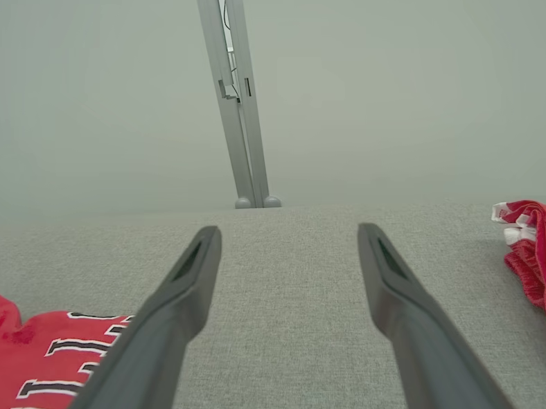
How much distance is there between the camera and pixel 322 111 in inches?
26.68

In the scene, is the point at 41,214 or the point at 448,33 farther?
the point at 41,214

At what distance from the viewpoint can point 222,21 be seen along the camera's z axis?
0.628m

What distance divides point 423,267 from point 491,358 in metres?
0.103

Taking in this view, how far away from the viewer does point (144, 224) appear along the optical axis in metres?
0.473

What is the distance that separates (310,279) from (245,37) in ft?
1.632

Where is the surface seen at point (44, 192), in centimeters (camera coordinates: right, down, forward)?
(-58.6, -3.1, 87.5)

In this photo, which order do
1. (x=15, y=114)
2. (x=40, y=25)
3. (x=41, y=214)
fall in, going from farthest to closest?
(x=41, y=214) > (x=15, y=114) > (x=40, y=25)

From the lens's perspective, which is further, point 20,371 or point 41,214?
point 41,214

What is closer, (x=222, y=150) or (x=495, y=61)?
(x=495, y=61)

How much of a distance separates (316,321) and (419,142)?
1.719ft

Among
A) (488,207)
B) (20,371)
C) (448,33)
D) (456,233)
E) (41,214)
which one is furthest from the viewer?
(41,214)

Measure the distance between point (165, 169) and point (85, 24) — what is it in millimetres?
322

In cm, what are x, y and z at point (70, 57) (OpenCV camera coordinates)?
(-41.4, -30.1, 69.6)

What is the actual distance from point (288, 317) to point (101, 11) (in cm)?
67.5

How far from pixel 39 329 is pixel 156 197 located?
1.927ft

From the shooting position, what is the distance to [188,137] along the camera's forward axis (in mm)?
746

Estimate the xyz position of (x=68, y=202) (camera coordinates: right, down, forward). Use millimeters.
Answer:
(-525, -4, 879)

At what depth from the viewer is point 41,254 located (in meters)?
0.429

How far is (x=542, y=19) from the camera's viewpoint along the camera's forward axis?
0.548 m

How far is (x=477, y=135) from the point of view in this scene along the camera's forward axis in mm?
655

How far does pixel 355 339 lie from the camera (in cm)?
26.0

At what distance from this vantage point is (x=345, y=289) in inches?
12.07
